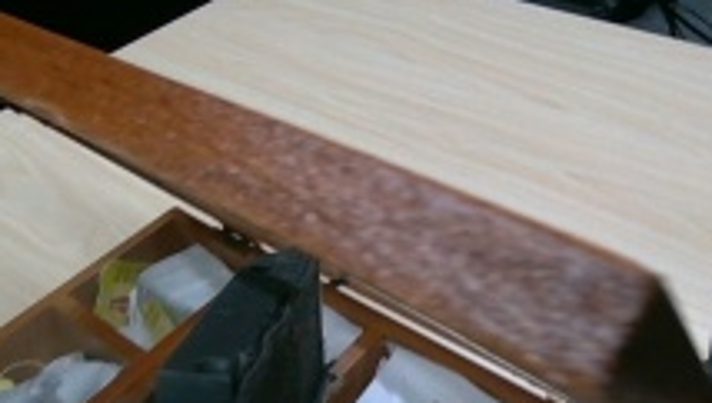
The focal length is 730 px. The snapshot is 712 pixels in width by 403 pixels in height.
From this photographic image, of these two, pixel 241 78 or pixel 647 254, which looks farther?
pixel 241 78

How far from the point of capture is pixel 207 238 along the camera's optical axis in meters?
0.327

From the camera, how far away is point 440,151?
431 mm

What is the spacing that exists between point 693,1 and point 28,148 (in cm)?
175.2

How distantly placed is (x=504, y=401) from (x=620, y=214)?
0.171 metres

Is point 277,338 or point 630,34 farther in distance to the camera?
point 630,34

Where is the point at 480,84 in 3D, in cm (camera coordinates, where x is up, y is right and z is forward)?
(7.7, 8.4, 48.1)

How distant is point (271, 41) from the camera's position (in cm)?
57.4

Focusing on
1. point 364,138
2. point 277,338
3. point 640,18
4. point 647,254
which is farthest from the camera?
point 640,18

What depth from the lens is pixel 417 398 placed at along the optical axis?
249 mm

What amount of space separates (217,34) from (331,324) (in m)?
0.376

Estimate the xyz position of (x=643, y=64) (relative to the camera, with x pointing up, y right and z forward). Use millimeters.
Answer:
(92, 193, 470)

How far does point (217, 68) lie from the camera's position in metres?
0.554

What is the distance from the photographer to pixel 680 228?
34.7cm

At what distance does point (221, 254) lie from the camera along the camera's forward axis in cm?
32.1

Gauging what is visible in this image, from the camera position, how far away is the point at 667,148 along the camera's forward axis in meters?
0.398

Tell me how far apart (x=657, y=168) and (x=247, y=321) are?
0.358m

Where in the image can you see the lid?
[417,238]
